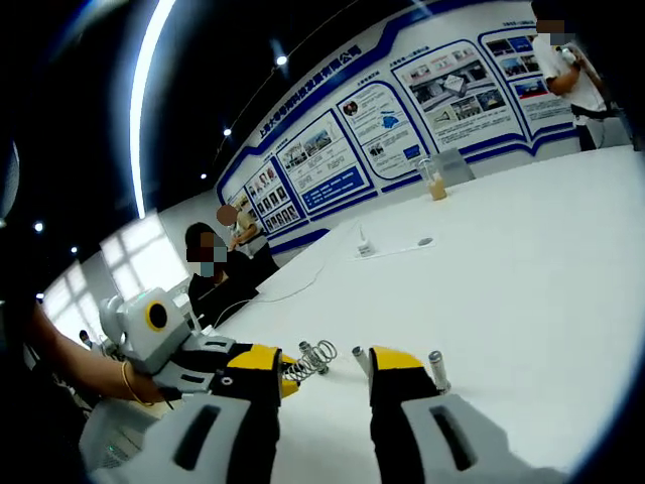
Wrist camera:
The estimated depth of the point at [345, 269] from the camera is 58 centimetres.
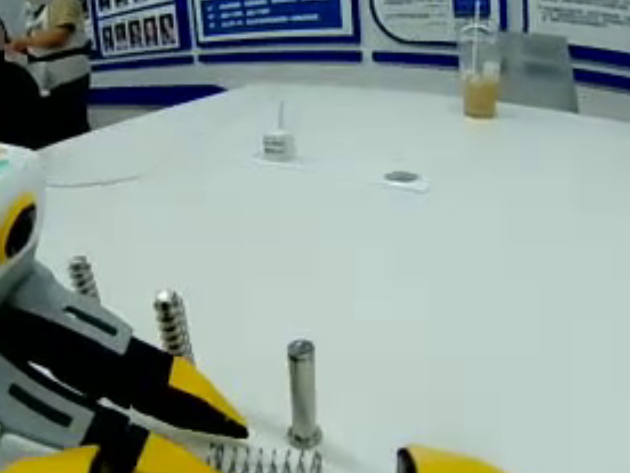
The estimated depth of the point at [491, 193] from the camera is 51 centimetres.
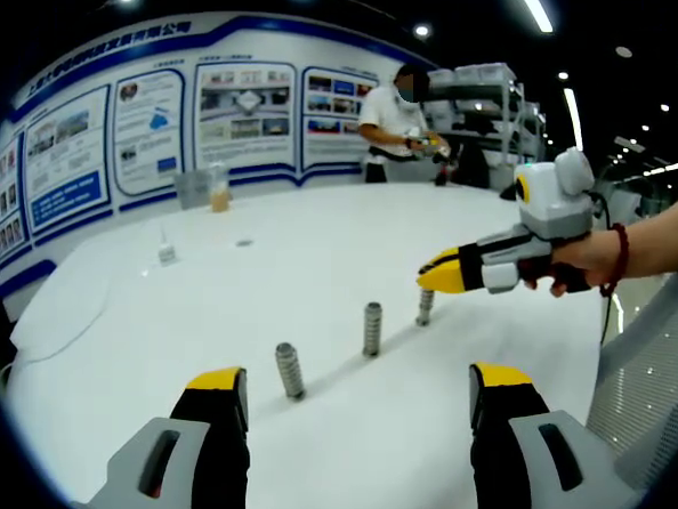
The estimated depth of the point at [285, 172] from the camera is 222 centimetres.
